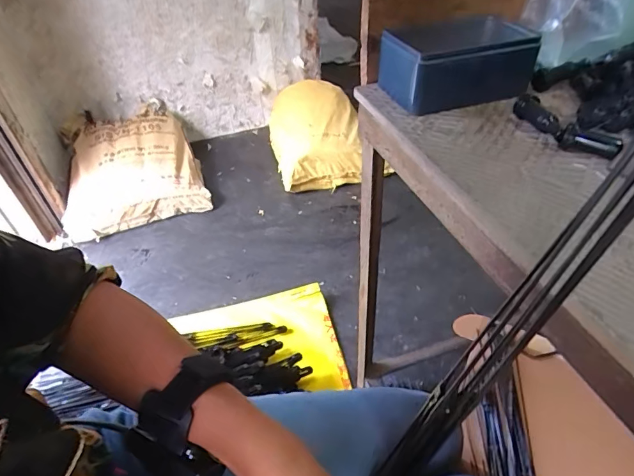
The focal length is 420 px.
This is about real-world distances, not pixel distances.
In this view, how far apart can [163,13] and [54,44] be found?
40.2 centimetres

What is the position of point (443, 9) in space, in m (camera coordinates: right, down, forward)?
(0.155, -0.281, 0.514)

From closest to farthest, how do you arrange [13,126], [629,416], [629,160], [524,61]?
1. [629,160]
2. [629,416]
3. [524,61]
4. [13,126]

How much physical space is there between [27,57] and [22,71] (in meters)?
0.060

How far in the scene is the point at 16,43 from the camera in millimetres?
1455

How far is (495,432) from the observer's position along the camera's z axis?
84.1cm

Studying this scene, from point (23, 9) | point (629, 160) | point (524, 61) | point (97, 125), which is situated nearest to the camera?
point (629, 160)

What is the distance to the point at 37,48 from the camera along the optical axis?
148.6 cm

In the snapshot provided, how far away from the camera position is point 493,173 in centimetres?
36.2

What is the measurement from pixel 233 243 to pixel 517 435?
97.2 centimetres

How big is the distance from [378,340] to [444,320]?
0.198 meters

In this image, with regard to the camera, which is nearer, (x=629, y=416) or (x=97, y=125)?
(x=629, y=416)

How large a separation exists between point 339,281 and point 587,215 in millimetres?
1107

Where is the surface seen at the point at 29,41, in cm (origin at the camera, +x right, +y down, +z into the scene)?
(-101.0, -69.1, 147.0)

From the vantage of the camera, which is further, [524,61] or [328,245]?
[328,245]

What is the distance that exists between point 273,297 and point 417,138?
2.807 ft

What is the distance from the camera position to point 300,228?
145.2 cm

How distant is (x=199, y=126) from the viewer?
71.37 inches

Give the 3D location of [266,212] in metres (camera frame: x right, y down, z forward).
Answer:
(-0.186, -0.095, 1.531)

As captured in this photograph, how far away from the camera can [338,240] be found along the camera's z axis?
4.661ft

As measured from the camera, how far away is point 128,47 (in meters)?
1.563

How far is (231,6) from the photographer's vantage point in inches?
59.36

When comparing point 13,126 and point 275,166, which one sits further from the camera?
point 275,166
